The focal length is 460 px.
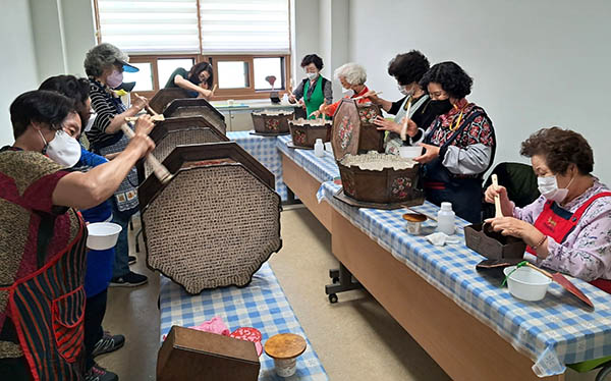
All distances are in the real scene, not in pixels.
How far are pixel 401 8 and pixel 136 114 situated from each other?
10.4ft

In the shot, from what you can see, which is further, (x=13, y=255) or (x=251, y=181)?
(x=251, y=181)

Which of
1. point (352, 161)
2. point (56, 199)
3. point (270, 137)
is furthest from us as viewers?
point (270, 137)

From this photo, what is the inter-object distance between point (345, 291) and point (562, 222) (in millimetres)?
1618

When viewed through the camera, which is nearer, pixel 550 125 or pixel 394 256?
pixel 394 256

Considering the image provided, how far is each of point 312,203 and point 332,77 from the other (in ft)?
10.1

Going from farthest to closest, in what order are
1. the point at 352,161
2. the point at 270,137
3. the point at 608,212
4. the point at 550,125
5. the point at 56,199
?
1. the point at 270,137
2. the point at 550,125
3. the point at 352,161
4. the point at 608,212
5. the point at 56,199

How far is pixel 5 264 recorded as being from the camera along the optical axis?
1216mm

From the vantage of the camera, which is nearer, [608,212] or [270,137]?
[608,212]

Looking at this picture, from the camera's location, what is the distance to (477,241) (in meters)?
1.78

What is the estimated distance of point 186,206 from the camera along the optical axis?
1575 mm

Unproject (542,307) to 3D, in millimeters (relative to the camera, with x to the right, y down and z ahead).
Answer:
(717, 353, 1395)

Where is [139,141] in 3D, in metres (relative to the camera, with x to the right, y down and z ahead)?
(-0.50, -0.15, 1.39)

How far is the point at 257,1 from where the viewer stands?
6.66m

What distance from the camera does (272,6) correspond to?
676cm

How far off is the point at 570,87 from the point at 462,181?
113cm

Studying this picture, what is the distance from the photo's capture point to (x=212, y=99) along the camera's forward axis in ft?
22.8

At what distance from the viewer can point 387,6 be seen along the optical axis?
5.27m

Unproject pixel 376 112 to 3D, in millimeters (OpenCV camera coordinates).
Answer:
(435, -479, 2832)

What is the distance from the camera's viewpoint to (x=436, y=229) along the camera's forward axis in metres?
2.04

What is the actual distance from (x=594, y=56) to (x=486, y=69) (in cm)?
98

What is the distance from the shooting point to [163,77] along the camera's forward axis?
6.76 m

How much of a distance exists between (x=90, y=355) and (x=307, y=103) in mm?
3593
